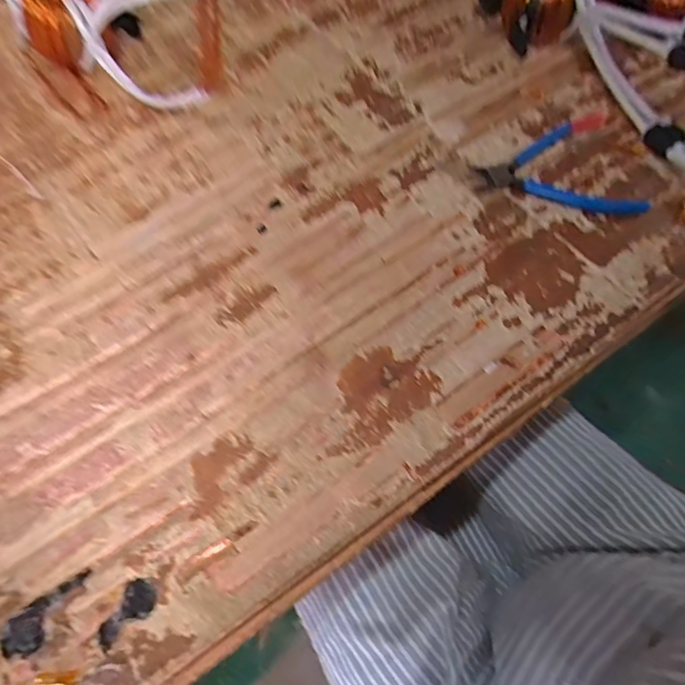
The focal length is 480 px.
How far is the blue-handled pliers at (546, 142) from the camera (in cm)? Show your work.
Edges: (480, 177), (605, 113)
True size across the line of sight ~ 12.8 cm
Size in pixels = sqrt((605 - 480)**2 + (177 - 113)**2) = 140 px
Distance from the camera = focal length * true size / size in pixels = 480 * 12.8 / 140 = 43.9 cm
